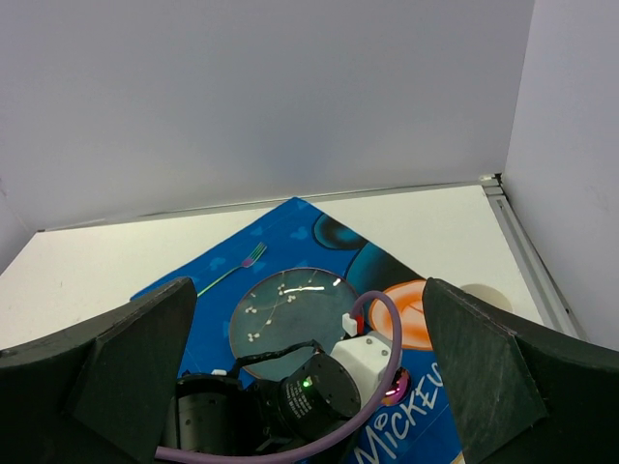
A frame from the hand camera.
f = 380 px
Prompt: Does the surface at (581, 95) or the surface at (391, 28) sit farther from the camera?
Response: the surface at (391, 28)

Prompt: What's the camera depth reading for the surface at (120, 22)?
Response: 65.2 centimetres

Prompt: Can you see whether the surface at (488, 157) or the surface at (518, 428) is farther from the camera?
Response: the surface at (488, 157)

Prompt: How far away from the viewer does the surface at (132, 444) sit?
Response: 9.8 centimetres

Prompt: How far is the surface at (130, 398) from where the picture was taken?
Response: 9.6 centimetres

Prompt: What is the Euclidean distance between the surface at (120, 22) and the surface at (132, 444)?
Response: 74.7 centimetres

